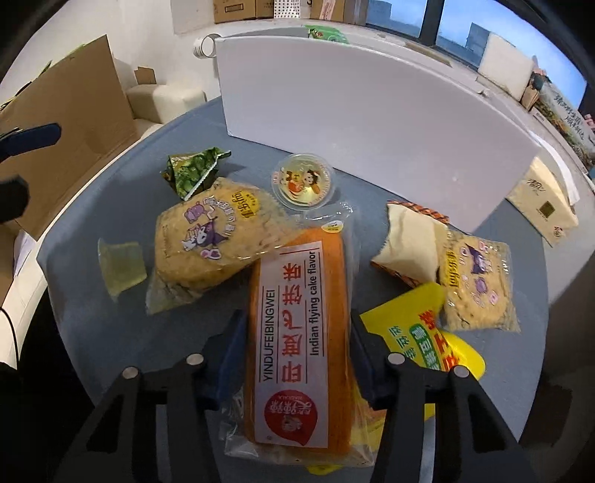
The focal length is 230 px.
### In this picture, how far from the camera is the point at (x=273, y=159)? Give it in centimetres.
about 20.6 cm

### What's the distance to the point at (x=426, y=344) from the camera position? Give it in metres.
about 0.103 m

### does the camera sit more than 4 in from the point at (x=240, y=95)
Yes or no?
yes

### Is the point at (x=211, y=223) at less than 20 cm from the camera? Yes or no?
yes

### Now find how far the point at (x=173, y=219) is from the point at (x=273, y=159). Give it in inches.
about 4.5 in

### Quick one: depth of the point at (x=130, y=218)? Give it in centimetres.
about 16.9 cm

